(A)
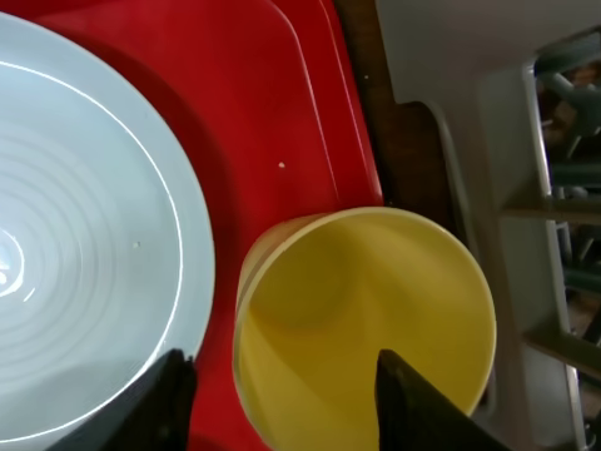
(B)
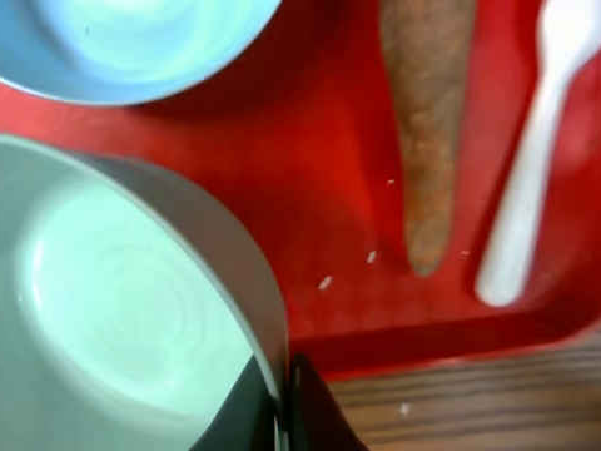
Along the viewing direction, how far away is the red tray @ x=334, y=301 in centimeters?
18.5 centimetres
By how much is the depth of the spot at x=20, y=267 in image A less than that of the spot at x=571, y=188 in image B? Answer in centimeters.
2.8 centimetres
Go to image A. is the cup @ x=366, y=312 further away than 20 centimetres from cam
no
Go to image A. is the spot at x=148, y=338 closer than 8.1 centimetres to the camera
no
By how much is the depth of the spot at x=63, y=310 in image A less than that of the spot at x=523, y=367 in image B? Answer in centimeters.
4.0 centimetres
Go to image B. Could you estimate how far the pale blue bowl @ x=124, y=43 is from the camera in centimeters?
15.4 centimetres
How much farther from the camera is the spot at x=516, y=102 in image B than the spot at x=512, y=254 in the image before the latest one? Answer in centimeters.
2.6 centimetres
